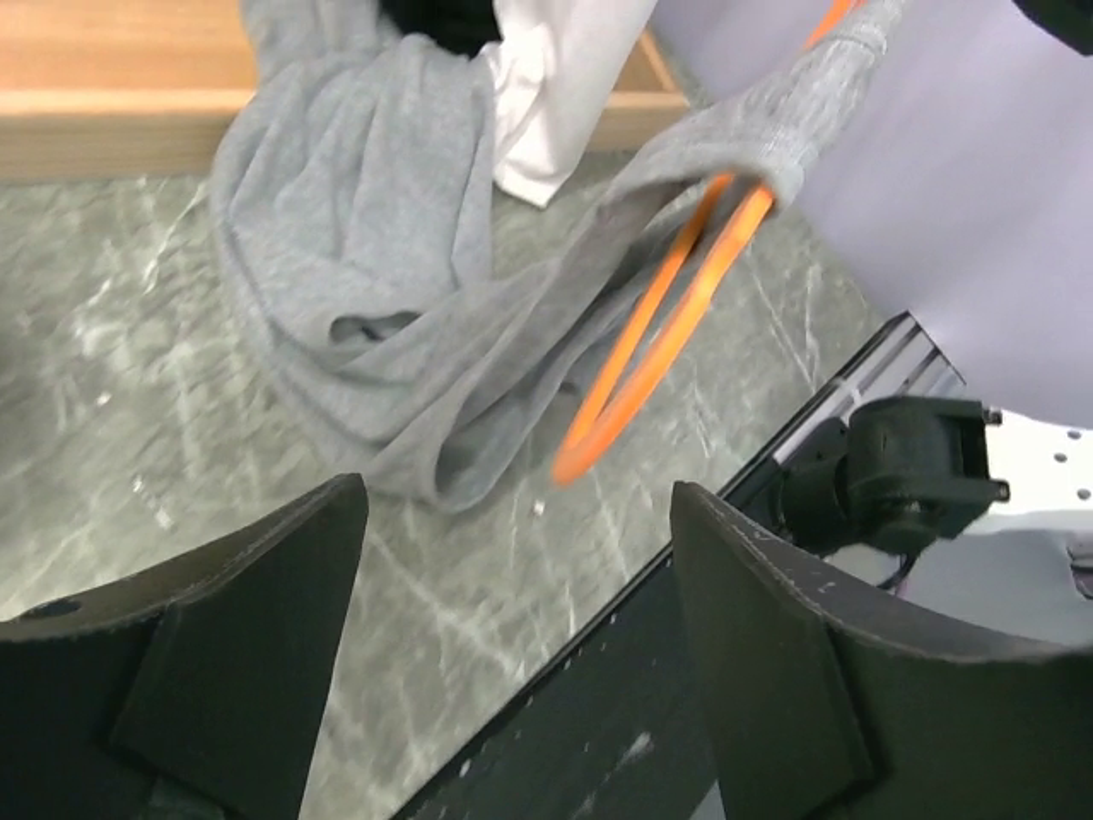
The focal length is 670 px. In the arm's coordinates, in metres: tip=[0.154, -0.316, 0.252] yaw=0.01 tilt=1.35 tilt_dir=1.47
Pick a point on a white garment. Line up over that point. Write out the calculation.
White garment: at (559, 55)
Spot straight below the gripper: (330, 623)
Error right in the picture ≈ 0.069 m
Error up in the picture ≈ 0.333 m
Picture right, in the arm's axes = (cos(yaw), sin(yaw)) = (cos(0.01), sin(0.01)) = (1.000, 0.010)
Picture up, in the arm's axes = (-sin(yaw), cos(yaw)) = (-0.010, 1.000)
Move = error right × picture right + error up × picture up = 0.069 × (1.000, 0.010) + 0.333 × (-0.010, 1.000) = (0.066, 0.334) m
New position = tip + move = (0.154, -0.316) + (0.066, 0.334) = (0.220, 0.018) m
Length of the move = √(0.066² + 0.334²) = 0.340 m
Lined up before moving (within 0.02 m)? 0.340 ≥ 0.02, so no
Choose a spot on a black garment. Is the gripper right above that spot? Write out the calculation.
Black garment: at (461, 26)
Spot straight below the gripper: (330, 623)
Error right in the picture ≈ 0.015 m
Error up in the picture ≈ 0.375 m
Picture right, in the arm's axes = (cos(yaw), sin(yaw)) = (cos(0.01), sin(0.01)) = (1.000, 0.010)
Picture up, in the arm's axes = (-sin(yaw), cos(yaw)) = (-0.010, 1.000)
Move = error right × picture right + error up × picture up = 0.015 × (1.000, 0.010) + 0.375 × (-0.010, 1.000) = (0.011, 0.375) m
New position = tip + move = (0.154, -0.316) + (0.011, 0.375) = (0.165, 0.059) m
Length of the move = √(0.011² + 0.375²) = 0.375 m
Lined up (within 0.02 m)? 0.375 ≥ 0.02, so no
